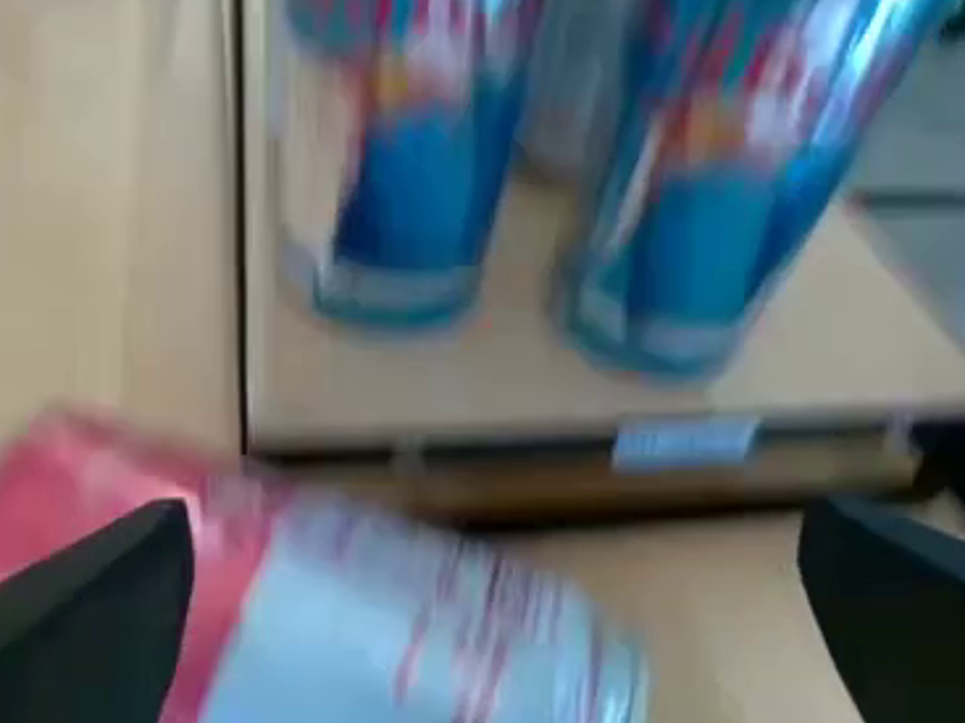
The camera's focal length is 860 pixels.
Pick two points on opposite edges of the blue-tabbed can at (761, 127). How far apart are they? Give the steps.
Physical span ≈ 4.7 cm
Edge pixels: (634, 53), (842, 175)
Span in pixels = √((842 - 634)² + (175 - 53)²) = 241 px
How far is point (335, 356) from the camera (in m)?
0.20
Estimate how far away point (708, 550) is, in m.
0.23
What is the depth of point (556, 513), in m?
0.23
